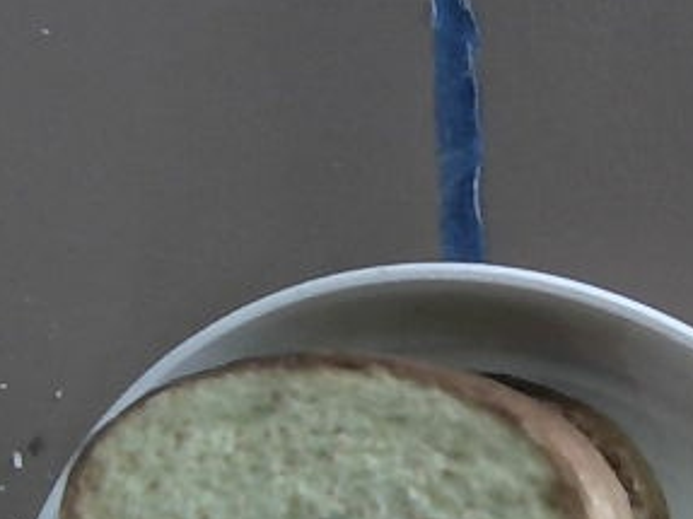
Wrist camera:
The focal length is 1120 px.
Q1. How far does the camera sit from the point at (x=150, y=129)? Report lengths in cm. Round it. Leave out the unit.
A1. 26

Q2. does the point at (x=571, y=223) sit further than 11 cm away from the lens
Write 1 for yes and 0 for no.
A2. 1

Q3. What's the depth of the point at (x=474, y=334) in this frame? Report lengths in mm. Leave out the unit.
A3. 204

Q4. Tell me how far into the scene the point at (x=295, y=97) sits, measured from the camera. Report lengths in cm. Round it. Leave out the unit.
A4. 24

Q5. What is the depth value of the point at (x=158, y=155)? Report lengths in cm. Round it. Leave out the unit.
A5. 26

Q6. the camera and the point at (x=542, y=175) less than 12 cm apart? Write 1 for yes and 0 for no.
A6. 0

